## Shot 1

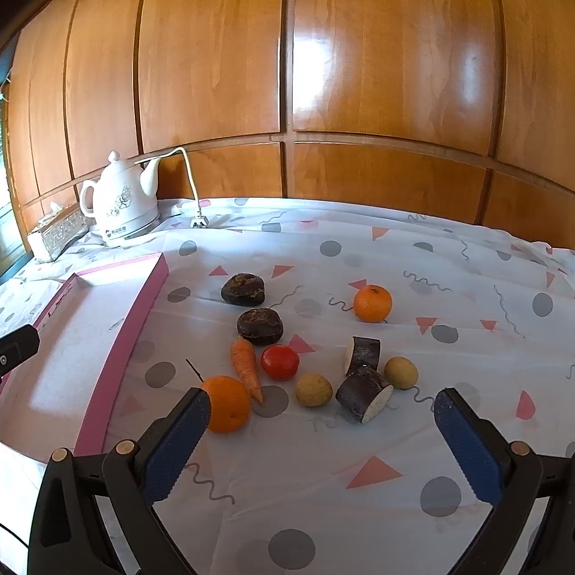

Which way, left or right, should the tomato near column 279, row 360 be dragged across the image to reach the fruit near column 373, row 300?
right
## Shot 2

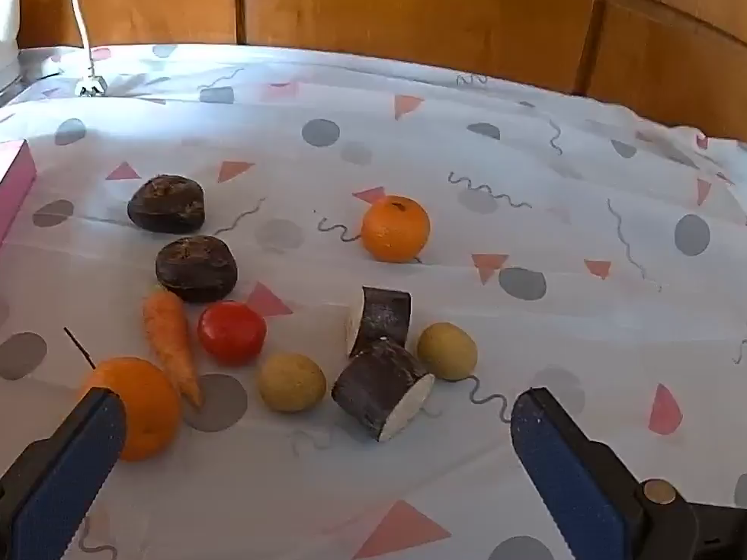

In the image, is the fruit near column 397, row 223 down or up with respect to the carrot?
up
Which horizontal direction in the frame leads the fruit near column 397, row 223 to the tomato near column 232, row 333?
left
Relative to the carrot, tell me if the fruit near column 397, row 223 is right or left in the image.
right
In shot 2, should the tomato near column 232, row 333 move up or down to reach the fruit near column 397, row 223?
up
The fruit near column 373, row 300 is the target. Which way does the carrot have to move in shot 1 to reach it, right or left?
right
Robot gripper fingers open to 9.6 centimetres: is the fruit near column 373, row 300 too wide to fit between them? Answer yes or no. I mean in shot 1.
No.
